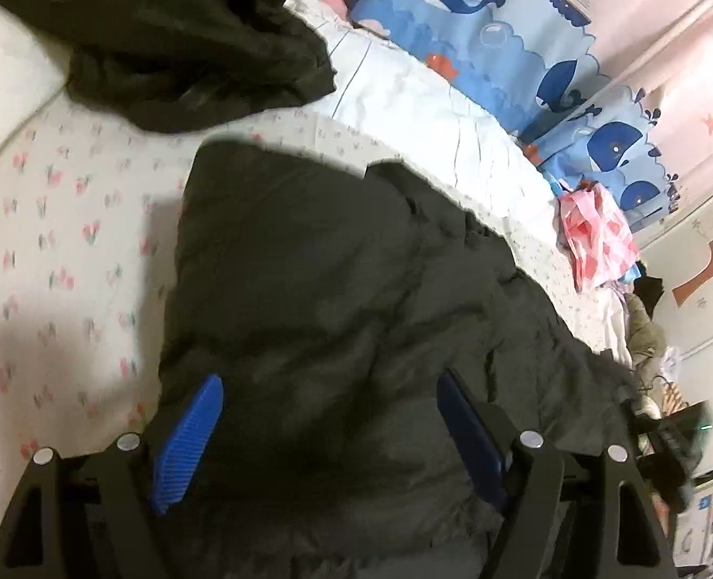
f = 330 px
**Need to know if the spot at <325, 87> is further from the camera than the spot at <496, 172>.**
nope

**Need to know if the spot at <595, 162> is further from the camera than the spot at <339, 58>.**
yep

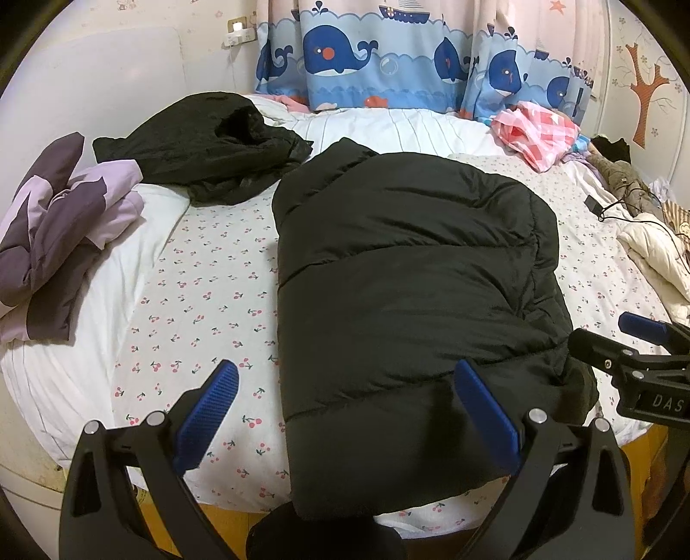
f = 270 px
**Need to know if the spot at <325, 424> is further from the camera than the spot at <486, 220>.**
nope

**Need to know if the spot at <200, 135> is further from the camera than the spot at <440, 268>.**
yep

